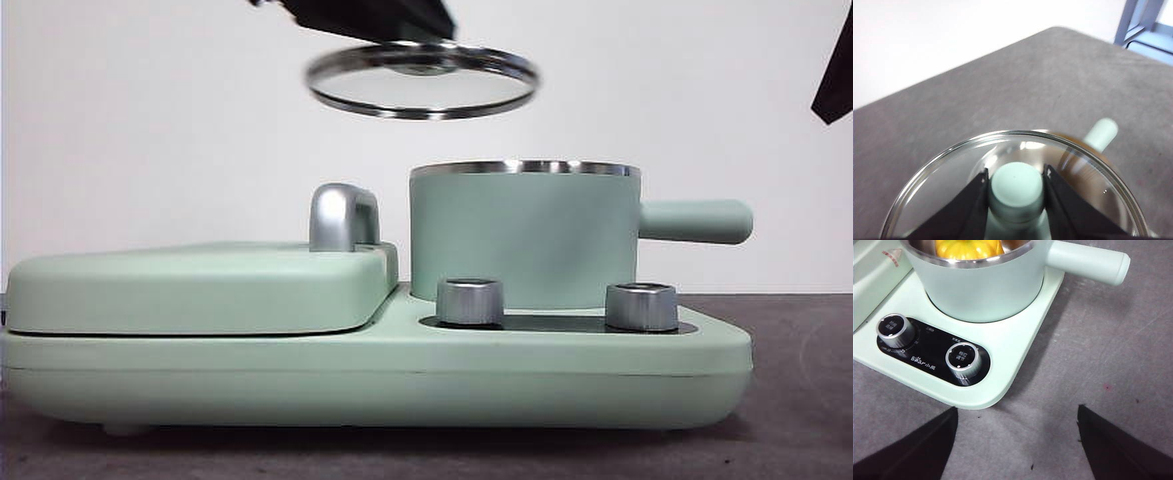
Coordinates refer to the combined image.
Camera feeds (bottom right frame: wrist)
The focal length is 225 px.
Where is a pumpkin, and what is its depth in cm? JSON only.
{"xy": [969, 248], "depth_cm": 25.0}
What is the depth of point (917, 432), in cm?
9.3
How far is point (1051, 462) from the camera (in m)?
0.247
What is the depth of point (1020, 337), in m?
0.255
